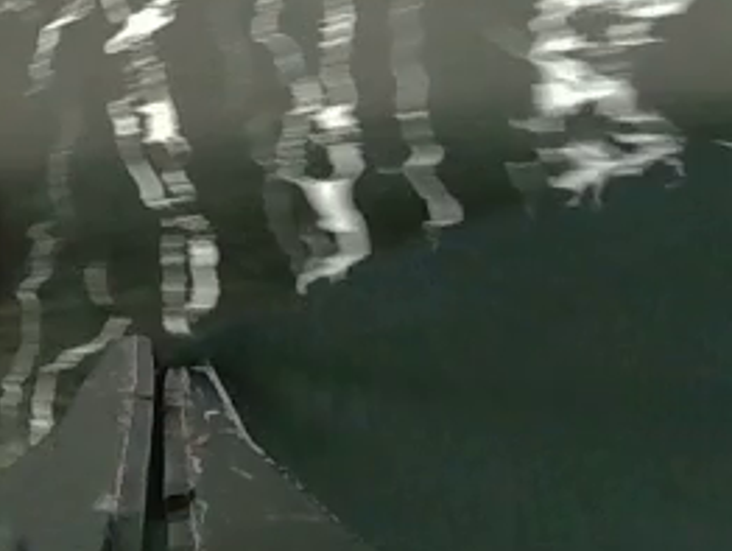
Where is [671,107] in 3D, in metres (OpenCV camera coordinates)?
(0.112, -0.063, 0.428)

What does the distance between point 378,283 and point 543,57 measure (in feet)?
0.352

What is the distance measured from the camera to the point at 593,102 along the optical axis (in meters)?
0.424

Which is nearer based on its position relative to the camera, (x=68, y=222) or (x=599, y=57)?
(x=68, y=222)

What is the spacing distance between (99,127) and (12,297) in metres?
0.071

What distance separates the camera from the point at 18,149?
0.388 m

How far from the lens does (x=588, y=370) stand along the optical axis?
40.9cm

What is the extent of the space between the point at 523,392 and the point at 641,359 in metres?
0.044

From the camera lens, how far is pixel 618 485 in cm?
40.7

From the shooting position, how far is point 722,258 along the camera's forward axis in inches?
16.58

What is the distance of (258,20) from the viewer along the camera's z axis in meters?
0.409

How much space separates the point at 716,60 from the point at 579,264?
0.096 metres

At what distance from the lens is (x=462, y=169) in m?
0.412

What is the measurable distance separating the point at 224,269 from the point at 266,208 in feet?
0.090

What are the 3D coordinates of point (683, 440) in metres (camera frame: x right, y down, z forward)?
(0.110, 0.058, 0.411)

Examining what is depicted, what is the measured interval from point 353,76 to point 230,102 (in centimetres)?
4.7

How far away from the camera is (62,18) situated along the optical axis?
39.8 centimetres

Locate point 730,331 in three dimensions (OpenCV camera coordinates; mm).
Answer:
(128, 20, 418)

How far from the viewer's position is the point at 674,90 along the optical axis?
1.407 ft
